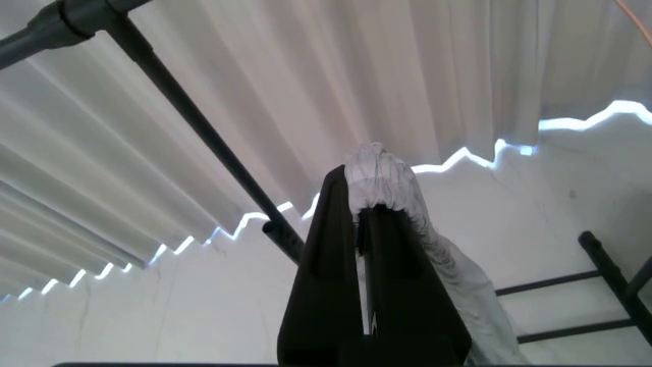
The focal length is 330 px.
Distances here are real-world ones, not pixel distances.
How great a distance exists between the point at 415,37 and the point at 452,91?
0.283m

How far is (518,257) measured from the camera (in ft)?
3.587

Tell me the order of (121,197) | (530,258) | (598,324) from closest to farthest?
(598,324), (530,258), (121,197)

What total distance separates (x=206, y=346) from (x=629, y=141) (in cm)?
178.7

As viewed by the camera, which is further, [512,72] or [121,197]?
[121,197]

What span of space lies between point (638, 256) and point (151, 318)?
72.93 inches

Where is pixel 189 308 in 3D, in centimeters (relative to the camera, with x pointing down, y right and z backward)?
(55.8, -59.3, -146.0)

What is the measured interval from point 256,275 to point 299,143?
2.005 feet

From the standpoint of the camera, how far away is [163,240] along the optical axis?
1.618 metres

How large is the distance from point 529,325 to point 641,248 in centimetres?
41.1

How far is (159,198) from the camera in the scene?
1408 mm

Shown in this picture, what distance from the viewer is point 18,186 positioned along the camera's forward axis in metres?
1.278

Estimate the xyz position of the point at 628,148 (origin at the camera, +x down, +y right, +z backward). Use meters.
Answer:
(-0.125, 1.100, -1.176)

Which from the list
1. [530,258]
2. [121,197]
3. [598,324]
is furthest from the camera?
[121,197]

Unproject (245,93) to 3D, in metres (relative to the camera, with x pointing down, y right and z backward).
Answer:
(-0.301, -0.261, -1.103)

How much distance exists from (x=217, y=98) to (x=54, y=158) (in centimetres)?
67.8

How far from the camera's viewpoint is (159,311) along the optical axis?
1.510 m

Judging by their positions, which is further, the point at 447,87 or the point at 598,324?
the point at 447,87

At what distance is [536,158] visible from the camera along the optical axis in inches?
50.62

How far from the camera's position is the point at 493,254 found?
1.127 meters

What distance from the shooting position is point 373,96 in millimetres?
1149

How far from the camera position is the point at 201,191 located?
4.708 ft

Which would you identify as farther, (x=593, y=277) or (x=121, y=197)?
(x=121, y=197)
